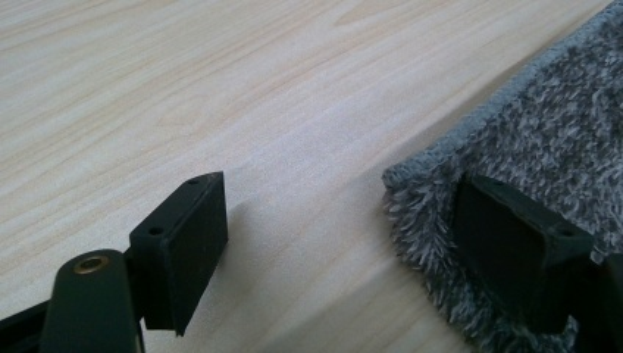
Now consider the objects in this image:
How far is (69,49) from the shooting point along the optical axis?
13.8cm

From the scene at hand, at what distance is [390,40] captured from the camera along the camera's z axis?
0.136 m

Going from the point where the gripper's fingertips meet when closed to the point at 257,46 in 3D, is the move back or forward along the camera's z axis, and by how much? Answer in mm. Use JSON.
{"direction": "forward", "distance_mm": 23}

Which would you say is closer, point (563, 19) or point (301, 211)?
point (301, 211)

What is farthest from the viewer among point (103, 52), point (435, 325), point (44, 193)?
point (103, 52)

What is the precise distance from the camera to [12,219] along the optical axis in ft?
0.359

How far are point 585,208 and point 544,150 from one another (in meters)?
0.020

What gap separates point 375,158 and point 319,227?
32mm

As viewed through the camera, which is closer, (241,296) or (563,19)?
(241,296)

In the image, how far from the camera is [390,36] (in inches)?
5.38

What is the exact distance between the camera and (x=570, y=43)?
0.108 m

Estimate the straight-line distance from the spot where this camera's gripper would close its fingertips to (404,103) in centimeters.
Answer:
4.6

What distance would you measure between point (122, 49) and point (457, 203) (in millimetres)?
146

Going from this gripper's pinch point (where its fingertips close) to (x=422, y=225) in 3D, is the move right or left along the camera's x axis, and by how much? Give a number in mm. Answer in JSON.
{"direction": "right", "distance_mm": 21}

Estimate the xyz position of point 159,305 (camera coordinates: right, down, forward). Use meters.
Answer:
(-0.030, 0.025, 0.063)

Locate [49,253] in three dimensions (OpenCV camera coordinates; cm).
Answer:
(-8.7, 2.5, 10.5)

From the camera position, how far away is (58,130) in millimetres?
122

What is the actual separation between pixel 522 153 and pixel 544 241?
44 mm

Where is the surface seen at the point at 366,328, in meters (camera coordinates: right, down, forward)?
(0.016, 0.045, 0.095)

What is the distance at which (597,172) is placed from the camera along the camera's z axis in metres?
0.096

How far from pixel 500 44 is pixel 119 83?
0.524 ft

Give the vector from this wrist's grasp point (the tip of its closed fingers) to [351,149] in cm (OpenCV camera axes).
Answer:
(0.5, -1.8, 0.3)

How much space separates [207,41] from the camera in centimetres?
13.8

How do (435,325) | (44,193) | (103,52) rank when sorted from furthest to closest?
(103,52)
(44,193)
(435,325)

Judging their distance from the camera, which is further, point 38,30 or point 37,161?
point 38,30

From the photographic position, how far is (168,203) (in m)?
0.072
